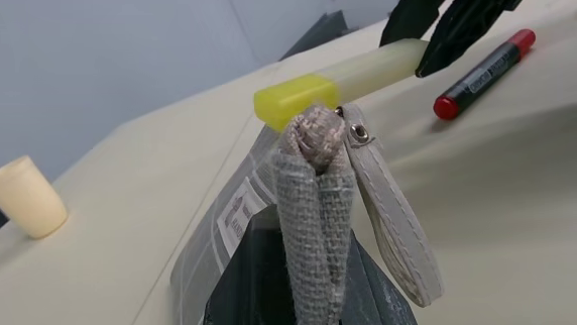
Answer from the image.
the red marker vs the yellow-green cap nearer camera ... the yellow-green cap
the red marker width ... 2 centimetres
